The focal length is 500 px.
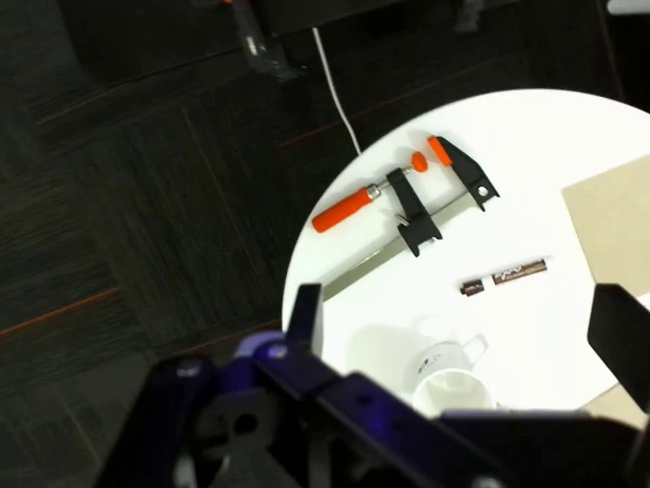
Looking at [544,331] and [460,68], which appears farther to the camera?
[460,68]

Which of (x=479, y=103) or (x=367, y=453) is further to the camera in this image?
(x=479, y=103)

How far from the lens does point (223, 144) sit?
1331 millimetres

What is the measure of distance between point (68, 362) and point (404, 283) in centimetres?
139.8

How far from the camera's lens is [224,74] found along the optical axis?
50.46 inches

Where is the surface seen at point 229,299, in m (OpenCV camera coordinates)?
(-0.275, 0.160, 1.463)

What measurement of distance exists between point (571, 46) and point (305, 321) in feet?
4.140

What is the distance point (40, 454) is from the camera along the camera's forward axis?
1.769 m

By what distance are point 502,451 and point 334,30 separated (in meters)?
1.248

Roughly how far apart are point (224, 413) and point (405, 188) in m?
0.486

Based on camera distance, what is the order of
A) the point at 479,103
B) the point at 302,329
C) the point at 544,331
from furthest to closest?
the point at 544,331, the point at 479,103, the point at 302,329

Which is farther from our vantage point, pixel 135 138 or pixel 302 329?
pixel 135 138

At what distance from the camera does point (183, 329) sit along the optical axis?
1.519 meters

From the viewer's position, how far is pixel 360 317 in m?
0.638

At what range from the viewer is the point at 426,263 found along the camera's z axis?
60.6 cm

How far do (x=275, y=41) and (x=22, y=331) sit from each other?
4.963 ft

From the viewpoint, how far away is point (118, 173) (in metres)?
1.405

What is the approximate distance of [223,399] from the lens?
0.111 m

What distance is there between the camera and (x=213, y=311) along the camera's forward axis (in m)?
1.484

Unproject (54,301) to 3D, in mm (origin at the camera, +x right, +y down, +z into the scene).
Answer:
(-813, 175, 1568)

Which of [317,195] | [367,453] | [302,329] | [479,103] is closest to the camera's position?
[367,453]

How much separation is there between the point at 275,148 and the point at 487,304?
0.843 meters

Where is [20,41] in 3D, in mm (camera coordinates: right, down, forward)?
(-781, -522, 1348)
